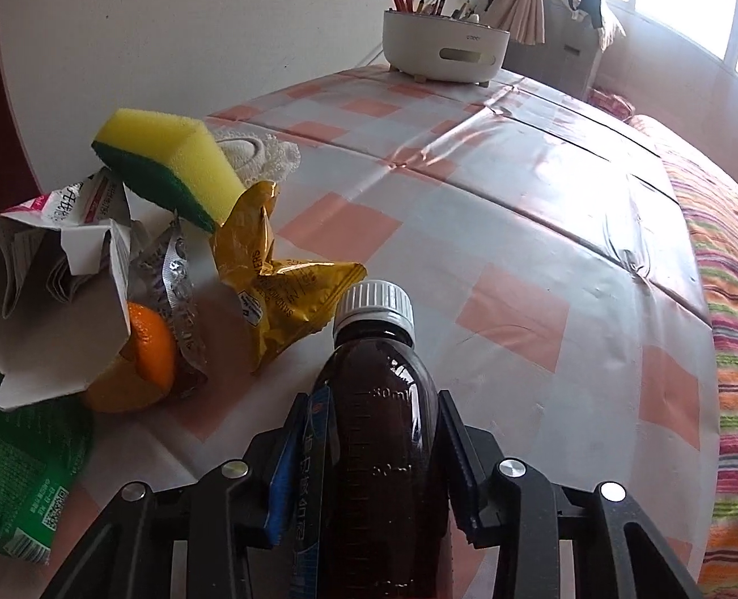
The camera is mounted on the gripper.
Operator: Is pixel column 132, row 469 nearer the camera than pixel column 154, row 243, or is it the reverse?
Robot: Pixel column 132, row 469
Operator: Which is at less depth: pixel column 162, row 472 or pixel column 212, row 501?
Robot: Pixel column 212, row 501
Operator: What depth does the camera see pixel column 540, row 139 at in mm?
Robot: Approximately 356 mm
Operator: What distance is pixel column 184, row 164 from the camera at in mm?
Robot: Approximately 123 mm
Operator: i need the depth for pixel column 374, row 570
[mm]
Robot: Approximately 60 mm
